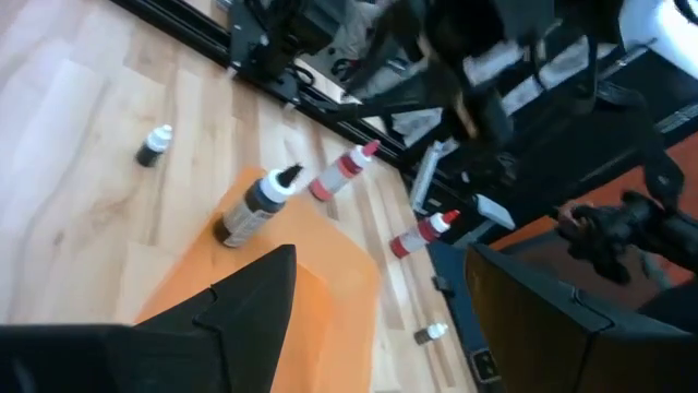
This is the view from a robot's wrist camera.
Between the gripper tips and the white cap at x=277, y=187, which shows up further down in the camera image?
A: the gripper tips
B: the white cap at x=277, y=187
A
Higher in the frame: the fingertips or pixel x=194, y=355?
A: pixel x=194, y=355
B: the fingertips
B
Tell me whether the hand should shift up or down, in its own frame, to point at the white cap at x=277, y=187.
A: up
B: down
B
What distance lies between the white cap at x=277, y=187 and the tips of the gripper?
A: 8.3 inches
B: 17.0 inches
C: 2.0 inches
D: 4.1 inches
A
